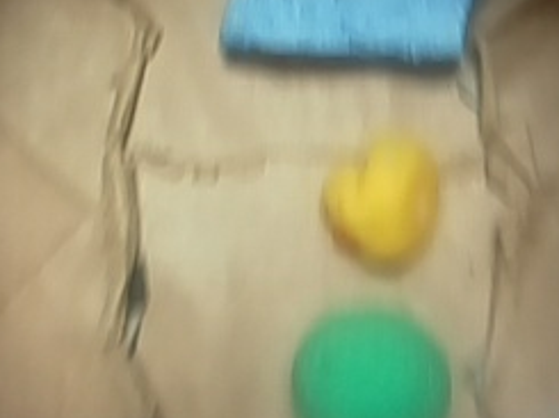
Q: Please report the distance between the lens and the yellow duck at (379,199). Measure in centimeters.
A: Its depth is about 20.2 cm.
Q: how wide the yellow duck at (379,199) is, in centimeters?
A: Probably around 3.3 cm.
